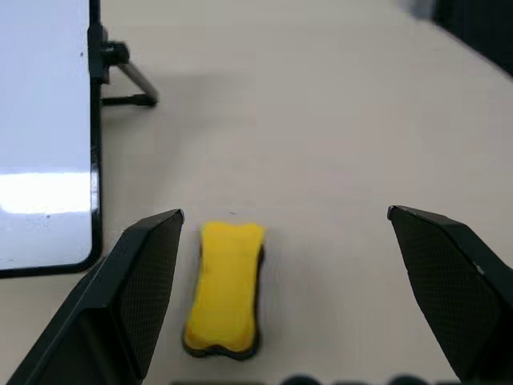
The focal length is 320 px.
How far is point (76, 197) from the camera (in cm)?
17.2
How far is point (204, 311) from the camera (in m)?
0.153
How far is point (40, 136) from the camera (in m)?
0.177
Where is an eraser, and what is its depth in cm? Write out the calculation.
Position in the image: (225, 287)
Edge pixels: (219, 354), (227, 223)
Span in pixels = √((227 − 219)² + (354 − 223)²) = 131 px
Actual span ≈ 6.8 cm
Distance from the camera = focal length × actual span / span in pixels = 320 × 6.8 / 131 = 16.6 cm
